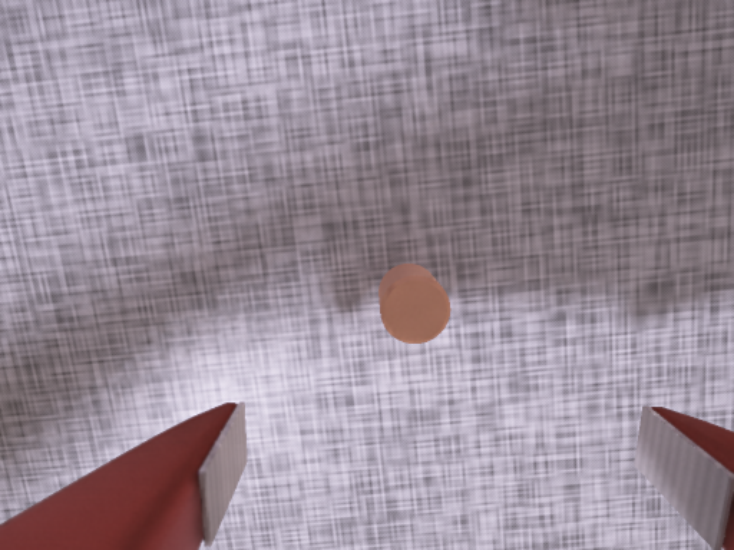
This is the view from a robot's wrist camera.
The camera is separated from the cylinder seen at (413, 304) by 14 centimetres.
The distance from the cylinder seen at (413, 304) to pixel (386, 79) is 8 centimetres.
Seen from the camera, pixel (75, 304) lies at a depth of 18 centimetres.
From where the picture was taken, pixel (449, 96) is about 16 centimetres away.
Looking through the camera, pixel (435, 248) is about 17 centimetres away.
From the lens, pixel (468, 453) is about 19 centimetres away.
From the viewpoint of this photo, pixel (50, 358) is 18 centimetres away.
